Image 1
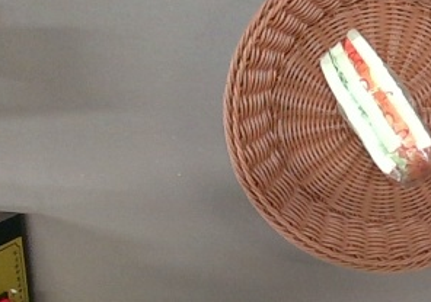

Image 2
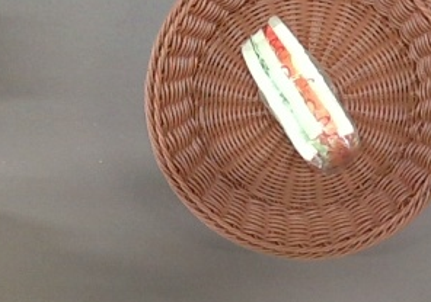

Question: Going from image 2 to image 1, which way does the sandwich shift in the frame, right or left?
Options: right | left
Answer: right

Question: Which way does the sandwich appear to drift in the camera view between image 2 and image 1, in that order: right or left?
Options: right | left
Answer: right

